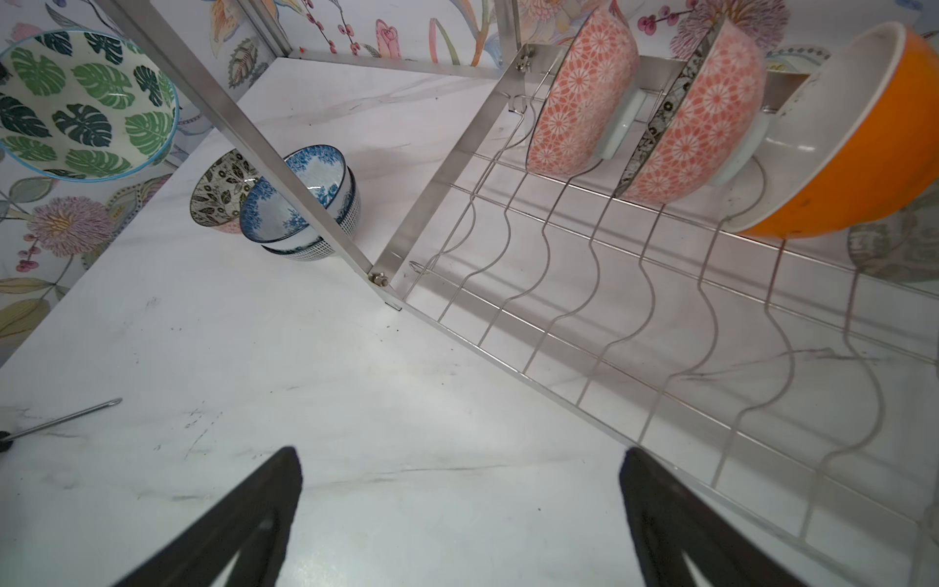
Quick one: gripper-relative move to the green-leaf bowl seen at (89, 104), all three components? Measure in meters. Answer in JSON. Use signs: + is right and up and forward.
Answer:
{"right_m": -0.323, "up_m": 0.089, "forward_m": 0.252}
